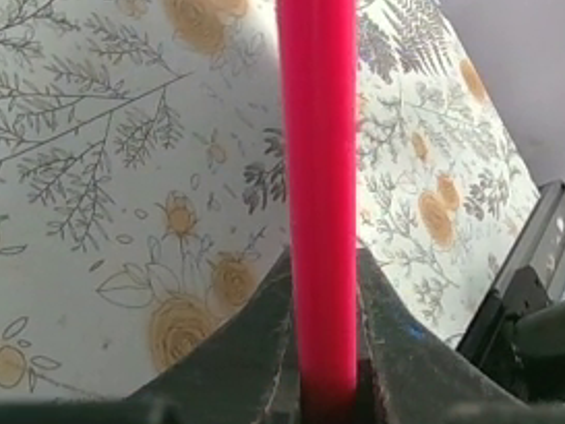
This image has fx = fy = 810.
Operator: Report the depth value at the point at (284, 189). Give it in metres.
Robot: Roughly 0.406 m from the viewpoint.
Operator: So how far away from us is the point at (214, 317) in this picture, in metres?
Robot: It's about 0.331 m away.
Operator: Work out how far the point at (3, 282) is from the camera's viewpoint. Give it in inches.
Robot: It's 10.3 in away.
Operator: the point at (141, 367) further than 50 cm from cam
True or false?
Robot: false
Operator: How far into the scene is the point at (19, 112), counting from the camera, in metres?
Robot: Its depth is about 0.293 m.
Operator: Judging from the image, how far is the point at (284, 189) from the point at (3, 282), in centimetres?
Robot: They're about 17.2 cm apart.
